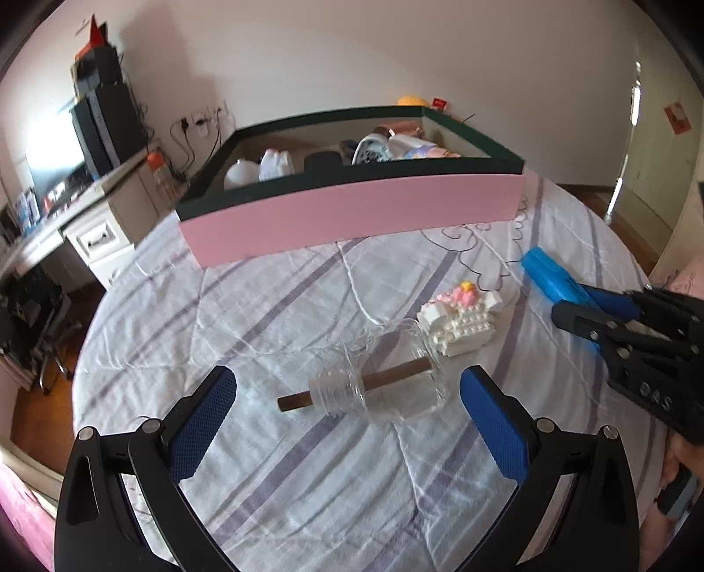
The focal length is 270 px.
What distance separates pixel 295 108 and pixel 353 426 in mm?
1299

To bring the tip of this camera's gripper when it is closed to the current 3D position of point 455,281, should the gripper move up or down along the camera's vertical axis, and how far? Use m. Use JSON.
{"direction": "up", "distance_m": 0.040}

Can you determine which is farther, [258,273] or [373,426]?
[258,273]

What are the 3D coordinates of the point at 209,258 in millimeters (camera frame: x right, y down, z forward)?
(-109, -25, 198)

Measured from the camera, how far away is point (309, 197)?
0.176 m

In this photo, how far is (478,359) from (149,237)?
0.338 m

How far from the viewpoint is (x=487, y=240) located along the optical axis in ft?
0.624

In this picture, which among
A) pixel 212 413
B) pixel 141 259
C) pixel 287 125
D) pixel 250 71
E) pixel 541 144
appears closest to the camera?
pixel 212 413

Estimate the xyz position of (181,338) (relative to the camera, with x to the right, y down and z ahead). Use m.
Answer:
(-0.108, 0.032, 0.153)

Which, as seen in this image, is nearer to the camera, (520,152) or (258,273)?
(258,273)

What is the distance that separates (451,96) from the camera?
3.535 feet

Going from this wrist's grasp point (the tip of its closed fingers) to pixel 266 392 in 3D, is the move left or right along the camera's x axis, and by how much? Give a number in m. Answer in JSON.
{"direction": "left", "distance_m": 0.040}

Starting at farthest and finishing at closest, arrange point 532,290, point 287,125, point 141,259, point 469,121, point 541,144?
point 541,144 → point 469,121 → point 287,125 → point 141,259 → point 532,290

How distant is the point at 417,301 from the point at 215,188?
21.4cm

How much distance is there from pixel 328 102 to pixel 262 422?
1.310 meters

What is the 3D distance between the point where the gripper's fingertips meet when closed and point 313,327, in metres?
0.031

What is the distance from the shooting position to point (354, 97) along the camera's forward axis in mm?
1042

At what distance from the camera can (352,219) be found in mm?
193

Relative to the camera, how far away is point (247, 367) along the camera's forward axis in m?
0.137

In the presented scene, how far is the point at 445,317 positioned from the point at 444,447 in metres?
0.060

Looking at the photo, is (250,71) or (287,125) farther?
(250,71)

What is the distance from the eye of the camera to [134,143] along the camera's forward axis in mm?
762

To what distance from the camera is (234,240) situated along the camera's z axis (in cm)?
19.0

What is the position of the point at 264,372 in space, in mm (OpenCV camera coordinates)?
(-43, 44, 134)

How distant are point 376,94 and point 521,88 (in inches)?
37.48

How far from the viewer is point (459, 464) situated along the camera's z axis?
0.093 m

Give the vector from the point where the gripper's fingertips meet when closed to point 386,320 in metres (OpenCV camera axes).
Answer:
(0.024, -0.017, 0.020)
